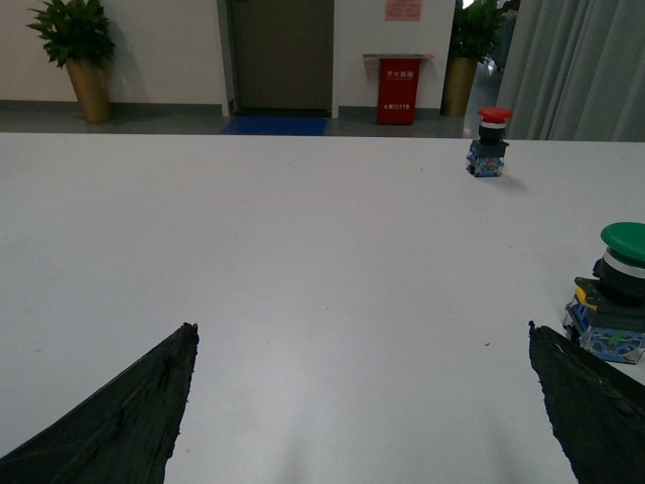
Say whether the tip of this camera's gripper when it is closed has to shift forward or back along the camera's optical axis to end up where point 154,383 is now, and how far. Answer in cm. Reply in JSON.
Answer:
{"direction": "back", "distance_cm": 2.4}

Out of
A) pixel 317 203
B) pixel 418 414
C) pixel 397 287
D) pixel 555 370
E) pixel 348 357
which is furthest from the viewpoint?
pixel 317 203

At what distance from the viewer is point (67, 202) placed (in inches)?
16.32

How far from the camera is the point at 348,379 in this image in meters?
0.219

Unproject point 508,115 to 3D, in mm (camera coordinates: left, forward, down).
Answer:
(-208, 447, -147)

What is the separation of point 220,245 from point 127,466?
0.915ft

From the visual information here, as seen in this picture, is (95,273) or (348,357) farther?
(95,273)

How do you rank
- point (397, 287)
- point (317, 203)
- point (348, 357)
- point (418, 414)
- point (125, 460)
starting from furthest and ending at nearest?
point (317, 203), point (397, 287), point (348, 357), point (418, 414), point (125, 460)

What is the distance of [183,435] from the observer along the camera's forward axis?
0.623ft

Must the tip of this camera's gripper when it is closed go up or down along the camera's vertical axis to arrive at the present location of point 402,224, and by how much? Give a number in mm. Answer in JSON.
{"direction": "up", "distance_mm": 43}

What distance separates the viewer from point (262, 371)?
0.224 m

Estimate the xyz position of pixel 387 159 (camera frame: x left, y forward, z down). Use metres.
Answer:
(-0.084, 0.526, -0.114)

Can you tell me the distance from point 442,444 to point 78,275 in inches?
10.89

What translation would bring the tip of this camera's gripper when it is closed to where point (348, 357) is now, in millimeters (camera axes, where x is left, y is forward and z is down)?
(-7, 132, 42)

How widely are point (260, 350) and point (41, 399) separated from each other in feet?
0.378

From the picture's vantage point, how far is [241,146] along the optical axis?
0.577 metres

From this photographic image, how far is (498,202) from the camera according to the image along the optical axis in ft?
1.367

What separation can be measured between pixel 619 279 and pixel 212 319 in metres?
0.233

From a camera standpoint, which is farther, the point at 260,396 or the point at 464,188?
the point at 464,188

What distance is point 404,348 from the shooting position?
0.785ft

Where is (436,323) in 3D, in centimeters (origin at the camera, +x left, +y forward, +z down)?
(-7.3, 25.9, 4.9)

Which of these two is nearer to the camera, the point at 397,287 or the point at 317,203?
the point at 397,287

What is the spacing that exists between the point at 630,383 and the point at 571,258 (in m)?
0.287

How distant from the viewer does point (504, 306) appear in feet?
0.895

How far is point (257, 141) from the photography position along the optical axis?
59.7cm

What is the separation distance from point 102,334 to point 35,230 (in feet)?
0.602

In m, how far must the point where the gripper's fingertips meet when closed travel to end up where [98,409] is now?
0.057
